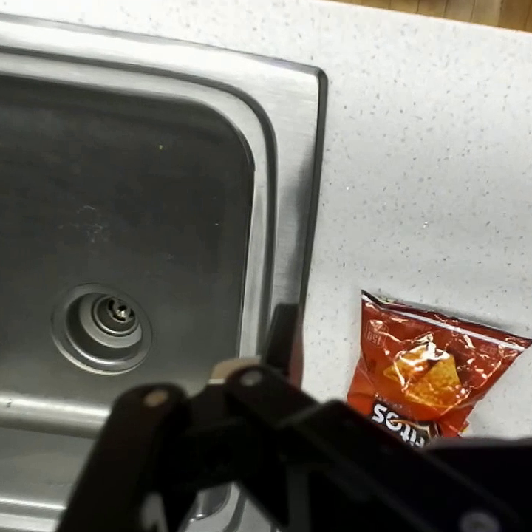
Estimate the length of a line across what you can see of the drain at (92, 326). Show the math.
Physical span: about 11.3 cm
Edge pixels: (53, 312), (148, 346)
Span in pixels = sqrt((148 - 53)^2 + (346 - 312)^2) = 101 px
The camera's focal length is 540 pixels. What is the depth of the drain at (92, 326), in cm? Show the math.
Depth = focal length * physical span / span in pixels = 540 * 11.3 / 101 = 60.4 cm
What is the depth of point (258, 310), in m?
0.45
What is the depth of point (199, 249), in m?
0.56
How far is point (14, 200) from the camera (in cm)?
55.0
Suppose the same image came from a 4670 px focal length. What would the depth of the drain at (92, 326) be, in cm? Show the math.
Depth = focal length * physical span / span in pixels = 4670 * 11.3 / 101 = 522.5 cm
